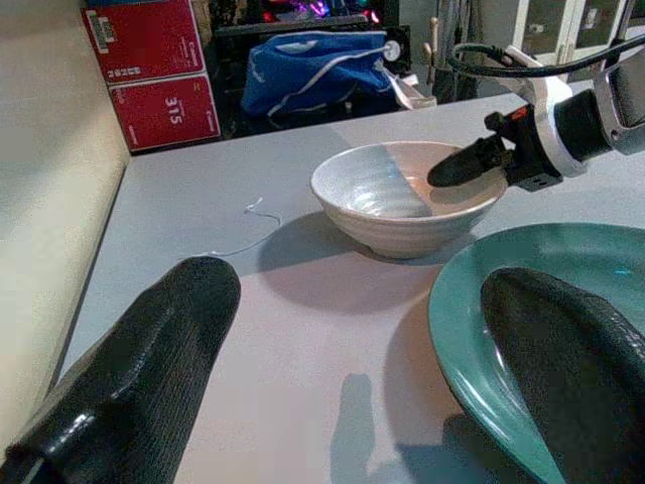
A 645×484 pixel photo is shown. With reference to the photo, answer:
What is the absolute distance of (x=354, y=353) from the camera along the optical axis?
0.264 meters

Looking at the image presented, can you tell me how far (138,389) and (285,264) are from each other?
0.972ft

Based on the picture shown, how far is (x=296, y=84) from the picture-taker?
0.754m

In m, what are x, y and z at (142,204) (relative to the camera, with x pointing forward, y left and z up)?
(0.489, 0.219, 0.046)

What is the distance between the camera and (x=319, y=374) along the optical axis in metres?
0.253

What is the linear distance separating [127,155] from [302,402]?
56.9 cm

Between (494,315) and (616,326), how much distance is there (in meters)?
0.032

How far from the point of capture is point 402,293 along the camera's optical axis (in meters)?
0.308

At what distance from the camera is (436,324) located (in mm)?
240

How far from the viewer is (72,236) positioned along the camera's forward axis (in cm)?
36.3

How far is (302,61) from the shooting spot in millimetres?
737

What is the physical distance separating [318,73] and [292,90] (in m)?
0.060

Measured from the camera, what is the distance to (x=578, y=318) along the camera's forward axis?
7.1 cm

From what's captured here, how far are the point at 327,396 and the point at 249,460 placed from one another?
0.177 ft

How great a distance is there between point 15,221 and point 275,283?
18.6cm

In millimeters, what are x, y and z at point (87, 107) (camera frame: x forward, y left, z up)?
(504, 295, 168)

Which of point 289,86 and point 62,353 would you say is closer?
point 62,353

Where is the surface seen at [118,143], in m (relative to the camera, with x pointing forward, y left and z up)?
(0.617, 0.314, 0.151)

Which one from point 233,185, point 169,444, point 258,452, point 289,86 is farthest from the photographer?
point 289,86

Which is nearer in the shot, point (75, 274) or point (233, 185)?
point (75, 274)

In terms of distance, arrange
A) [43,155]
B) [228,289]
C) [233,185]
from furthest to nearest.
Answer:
[233,185] → [43,155] → [228,289]

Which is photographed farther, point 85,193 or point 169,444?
point 85,193

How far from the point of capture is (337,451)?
0.210 meters
